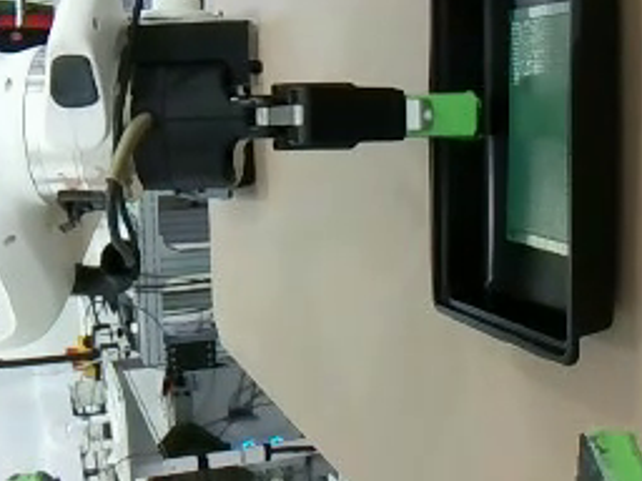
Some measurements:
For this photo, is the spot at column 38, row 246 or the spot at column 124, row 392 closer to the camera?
The spot at column 38, row 246 is closest.

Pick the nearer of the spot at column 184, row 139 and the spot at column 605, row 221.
Pretty sure it's the spot at column 605, row 221.

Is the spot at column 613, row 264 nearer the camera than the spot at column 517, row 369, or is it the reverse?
I'd say the spot at column 613, row 264.

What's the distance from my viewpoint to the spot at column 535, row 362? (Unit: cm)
About 45.6 cm from the camera.

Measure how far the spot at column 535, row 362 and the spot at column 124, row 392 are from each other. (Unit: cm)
Looks like 237.8 cm.

